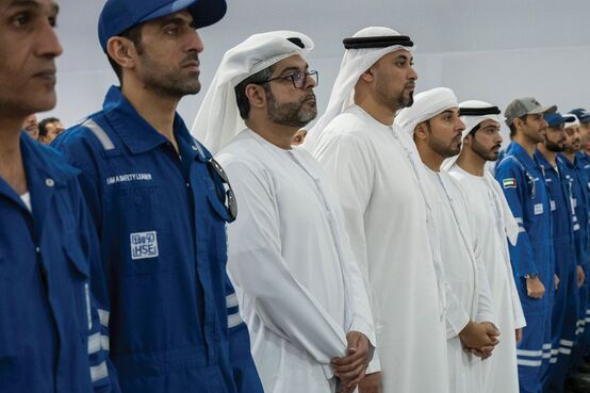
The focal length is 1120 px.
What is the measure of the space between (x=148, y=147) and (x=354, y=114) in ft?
5.87

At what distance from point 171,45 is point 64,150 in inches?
14.9

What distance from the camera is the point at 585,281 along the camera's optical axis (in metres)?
8.37

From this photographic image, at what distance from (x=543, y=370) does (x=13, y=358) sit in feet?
17.5

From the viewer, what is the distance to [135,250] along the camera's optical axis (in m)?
2.34

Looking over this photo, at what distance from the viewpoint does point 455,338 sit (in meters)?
4.39

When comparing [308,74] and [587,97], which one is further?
[587,97]

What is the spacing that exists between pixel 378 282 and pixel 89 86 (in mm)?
11236

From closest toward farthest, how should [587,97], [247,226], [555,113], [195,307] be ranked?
[195,307]
[247,226]
[555,113]
[587,97]

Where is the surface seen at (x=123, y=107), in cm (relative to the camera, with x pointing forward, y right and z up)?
(249, -38, 20)

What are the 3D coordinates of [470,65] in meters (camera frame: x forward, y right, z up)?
(13.87, 2.18, 1.63)

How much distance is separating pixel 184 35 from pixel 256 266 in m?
0.81

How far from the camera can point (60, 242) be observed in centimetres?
192

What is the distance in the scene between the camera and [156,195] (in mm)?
2384

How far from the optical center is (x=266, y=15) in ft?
47.2

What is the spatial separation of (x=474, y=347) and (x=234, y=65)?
1663 millimetres

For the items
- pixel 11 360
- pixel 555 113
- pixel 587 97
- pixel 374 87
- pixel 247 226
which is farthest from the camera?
pixel 587 97

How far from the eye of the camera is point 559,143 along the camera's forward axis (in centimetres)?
723

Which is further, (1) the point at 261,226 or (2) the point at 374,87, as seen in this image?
(2) the point at 374,87

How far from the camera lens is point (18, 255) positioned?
1805 millimetres

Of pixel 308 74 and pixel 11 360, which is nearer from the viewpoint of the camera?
pixel 11 360

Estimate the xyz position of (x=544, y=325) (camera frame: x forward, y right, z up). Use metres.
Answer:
(6.44, 1.44, -0.74)

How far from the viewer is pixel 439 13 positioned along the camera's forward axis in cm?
1395
